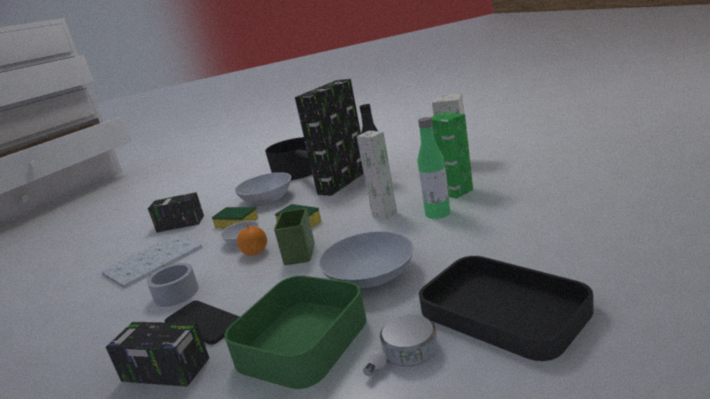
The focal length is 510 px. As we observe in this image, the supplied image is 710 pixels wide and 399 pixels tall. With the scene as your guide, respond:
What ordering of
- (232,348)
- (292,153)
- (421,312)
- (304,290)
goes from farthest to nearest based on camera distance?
(292,153) > (304,290) > (421,312) > (232,348)

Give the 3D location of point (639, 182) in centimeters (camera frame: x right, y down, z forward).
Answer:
(64.8, -3.9, 116.0)

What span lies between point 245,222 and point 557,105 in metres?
1.234

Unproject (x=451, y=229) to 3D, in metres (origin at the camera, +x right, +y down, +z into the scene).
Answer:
(0.211, 0.067, 1.118)

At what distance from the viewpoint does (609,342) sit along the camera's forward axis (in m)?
0.715

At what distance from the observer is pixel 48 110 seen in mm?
1887

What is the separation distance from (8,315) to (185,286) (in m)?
0.444

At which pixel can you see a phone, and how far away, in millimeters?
(206, 320), 950 millimeters

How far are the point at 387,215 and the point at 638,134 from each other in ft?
2.578

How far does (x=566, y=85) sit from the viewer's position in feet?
6.936

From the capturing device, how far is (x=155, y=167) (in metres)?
2.144

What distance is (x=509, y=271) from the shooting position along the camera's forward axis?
0.888 meters

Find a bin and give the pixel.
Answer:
(295,237)

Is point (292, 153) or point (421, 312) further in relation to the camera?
point (292, 153)

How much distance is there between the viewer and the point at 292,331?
0.876 meters

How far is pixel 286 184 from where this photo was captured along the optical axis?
146.1 centimetres

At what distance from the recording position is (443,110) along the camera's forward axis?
4.578ft

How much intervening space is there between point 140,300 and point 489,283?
0.721 m

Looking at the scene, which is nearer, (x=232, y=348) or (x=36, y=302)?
(x=232, y=348)

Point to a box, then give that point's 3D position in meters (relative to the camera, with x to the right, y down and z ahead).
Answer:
(331, 134), at (-0.065, -0.181, 1.427)
